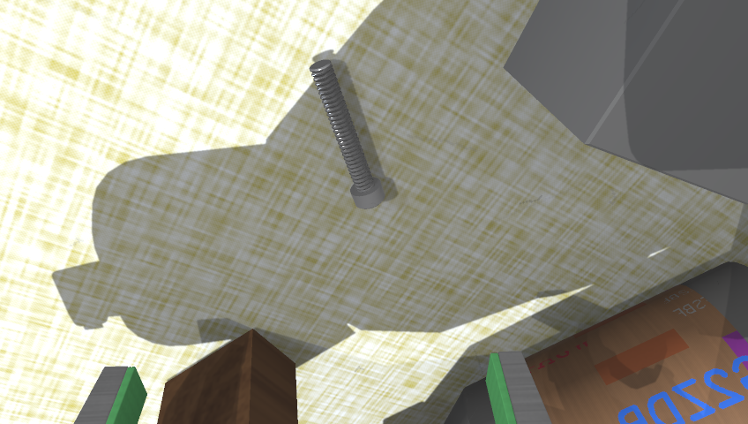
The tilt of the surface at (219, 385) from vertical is 0 degrees.
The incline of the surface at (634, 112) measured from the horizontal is 0 degrees.
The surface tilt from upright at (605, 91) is 0 degrees.
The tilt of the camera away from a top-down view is 34 degrees.
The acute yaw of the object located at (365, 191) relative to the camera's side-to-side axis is 73 degrees.
